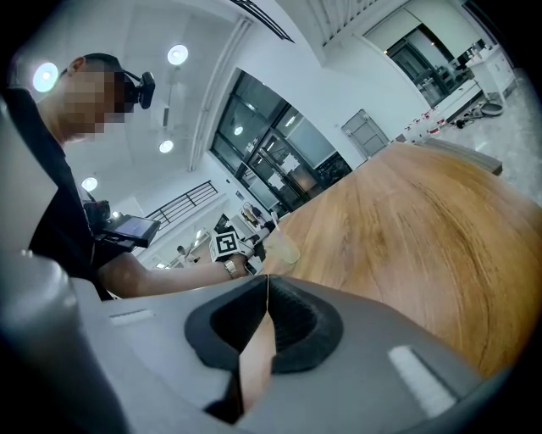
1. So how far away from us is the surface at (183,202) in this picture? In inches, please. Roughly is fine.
170 inches
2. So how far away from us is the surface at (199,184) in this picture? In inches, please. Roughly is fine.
194 inches
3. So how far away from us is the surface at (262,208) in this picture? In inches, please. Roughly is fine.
185 inches
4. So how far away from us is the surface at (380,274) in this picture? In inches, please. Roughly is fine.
6 inches
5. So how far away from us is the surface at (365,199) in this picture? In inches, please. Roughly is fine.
14 inches
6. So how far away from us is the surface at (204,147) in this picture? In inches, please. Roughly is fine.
168 inches
